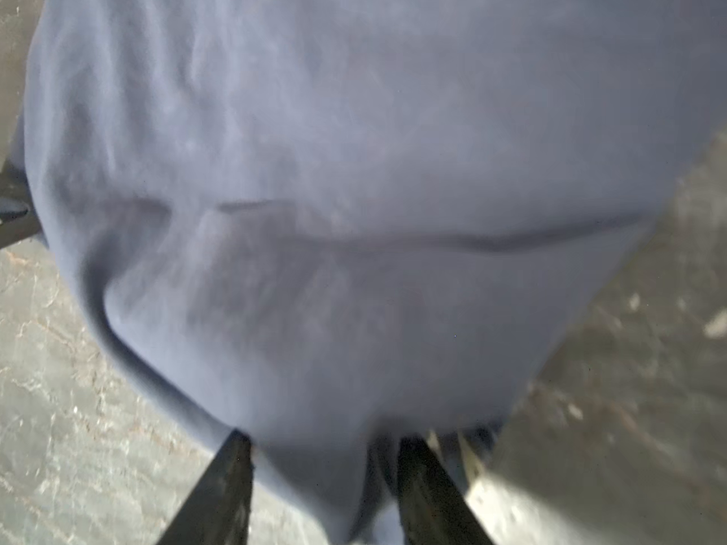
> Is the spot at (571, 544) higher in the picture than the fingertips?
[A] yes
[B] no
B
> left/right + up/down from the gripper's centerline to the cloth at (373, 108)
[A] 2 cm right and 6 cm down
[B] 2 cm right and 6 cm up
B
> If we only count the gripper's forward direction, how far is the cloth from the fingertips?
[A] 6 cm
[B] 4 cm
A
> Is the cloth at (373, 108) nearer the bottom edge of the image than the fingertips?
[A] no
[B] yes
A
